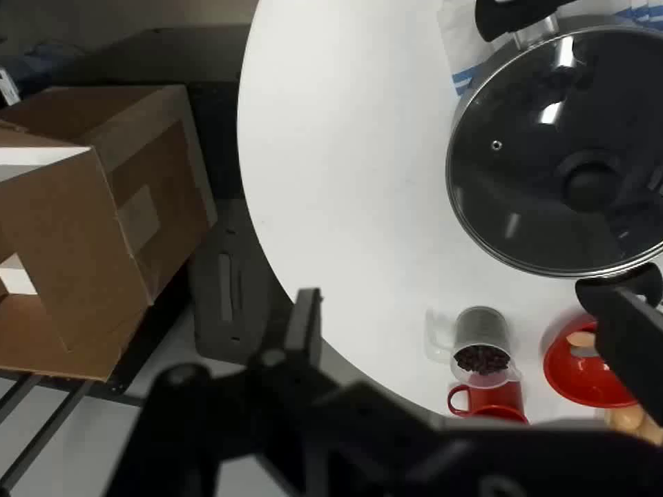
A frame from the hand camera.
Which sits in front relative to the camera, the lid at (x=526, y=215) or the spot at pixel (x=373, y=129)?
the lid at (x=526, y=215)
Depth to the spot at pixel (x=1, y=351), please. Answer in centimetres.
91 centimetres
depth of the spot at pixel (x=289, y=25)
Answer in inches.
22 inches
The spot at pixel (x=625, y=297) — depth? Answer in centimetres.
14 centimetres
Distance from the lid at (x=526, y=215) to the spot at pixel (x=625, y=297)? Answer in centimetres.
37 centimetres
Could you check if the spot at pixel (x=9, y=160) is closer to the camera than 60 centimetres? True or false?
false
